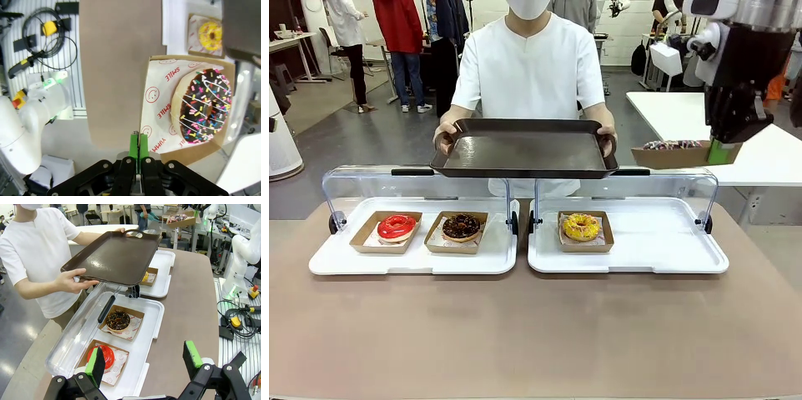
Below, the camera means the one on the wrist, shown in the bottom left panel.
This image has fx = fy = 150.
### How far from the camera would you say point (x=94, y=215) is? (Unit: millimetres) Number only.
3368

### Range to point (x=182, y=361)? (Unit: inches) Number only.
18.4

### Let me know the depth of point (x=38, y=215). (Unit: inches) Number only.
18.0

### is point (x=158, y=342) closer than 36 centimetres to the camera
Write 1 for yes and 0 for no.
0

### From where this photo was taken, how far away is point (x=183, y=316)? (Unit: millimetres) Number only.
602

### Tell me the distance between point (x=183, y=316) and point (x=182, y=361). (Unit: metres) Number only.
0.206

